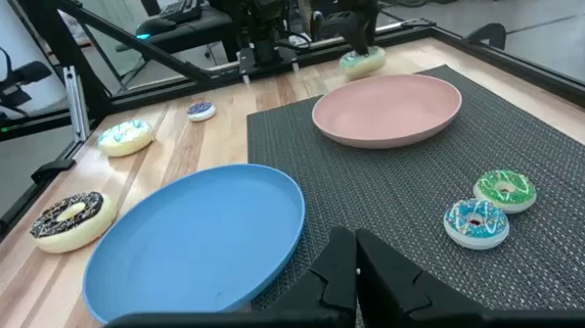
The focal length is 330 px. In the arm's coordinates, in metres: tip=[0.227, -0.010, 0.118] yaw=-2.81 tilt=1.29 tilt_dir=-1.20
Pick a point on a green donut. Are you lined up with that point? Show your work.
Green donut: pixel (504, 189)
Spot straight below the gripper: below the picture
Gap right in the picture: about 0.135 m
Gap up in the picture: about 0.152 m
Picture right, in the arm's axes = (cos(yaw), sin(yaw)) = (cos(-2.81), sin(-2.81)) = (-0.946, -0.326)
Picture up, in the arm's axes = (-sin(yaw), cos(yaw)) = (0.326, -0.946)
Move = gap right * picture right + gap up * picture up = 0.135 * (-0.946, -0.326) + 0.152 * (0.326, -0.946) = (-0.078, -0.188) m
New position = tip + move = (0.227, -0.010) + (-0.078, -0.188) = (0.149, -0.198) m
Length of the move = sqrt((-0.078)^2 + (-0.188)^2) = 0.204 m
Lined up (within 0.02 m)? 0.204 >= 0.02, so no
